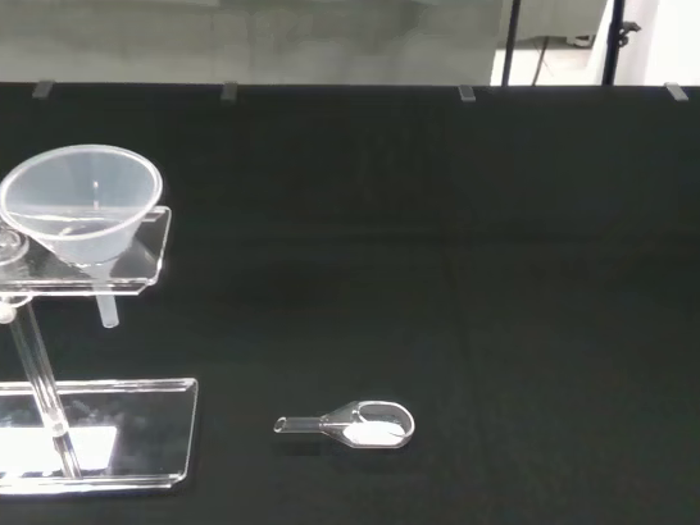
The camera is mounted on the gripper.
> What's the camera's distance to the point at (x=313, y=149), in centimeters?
92.2
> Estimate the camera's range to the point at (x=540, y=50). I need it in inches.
92.1
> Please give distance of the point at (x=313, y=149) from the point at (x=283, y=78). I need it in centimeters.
33.1
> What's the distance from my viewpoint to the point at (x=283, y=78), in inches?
47.7
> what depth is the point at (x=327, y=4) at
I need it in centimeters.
114.8
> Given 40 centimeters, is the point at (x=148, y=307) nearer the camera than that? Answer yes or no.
no
